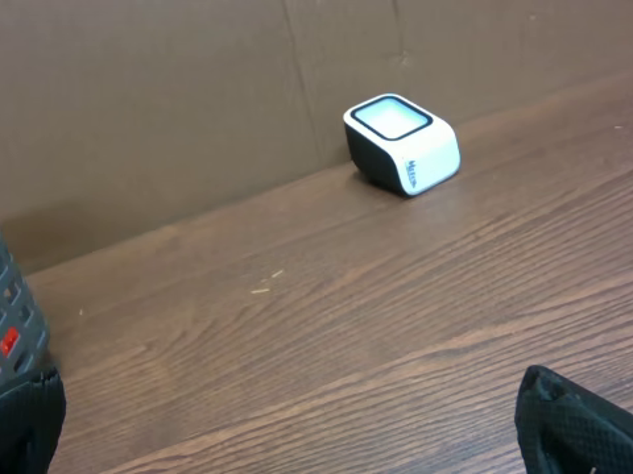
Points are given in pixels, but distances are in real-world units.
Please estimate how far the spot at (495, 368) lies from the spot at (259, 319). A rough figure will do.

They're about 19 centimetres apart.

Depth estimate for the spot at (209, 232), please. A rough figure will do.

Roughly 56 centimetres from the viewpoint.

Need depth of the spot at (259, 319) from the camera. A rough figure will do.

The spot at (259, 319) sits about 38 centimetres away.

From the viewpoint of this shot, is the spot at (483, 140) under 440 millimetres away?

no

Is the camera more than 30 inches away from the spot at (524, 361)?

no

